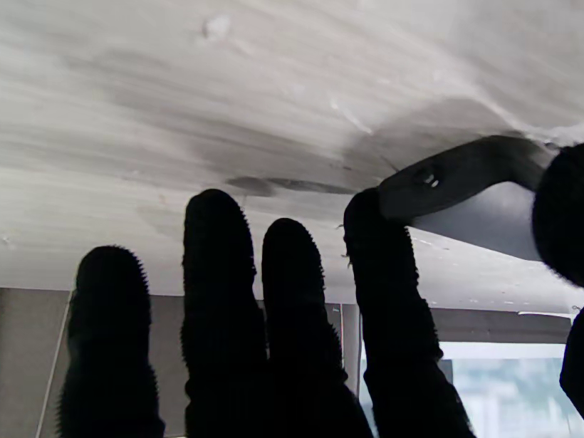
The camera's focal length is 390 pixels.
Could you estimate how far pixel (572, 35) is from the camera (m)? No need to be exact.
0.05 metres
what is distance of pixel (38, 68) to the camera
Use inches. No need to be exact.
3 inches
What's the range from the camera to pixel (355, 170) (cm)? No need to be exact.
10 centimetres
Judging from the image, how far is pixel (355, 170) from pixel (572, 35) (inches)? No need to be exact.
2 inches
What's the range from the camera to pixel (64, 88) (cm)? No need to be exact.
8 centimetres
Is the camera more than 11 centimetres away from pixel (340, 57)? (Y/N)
N
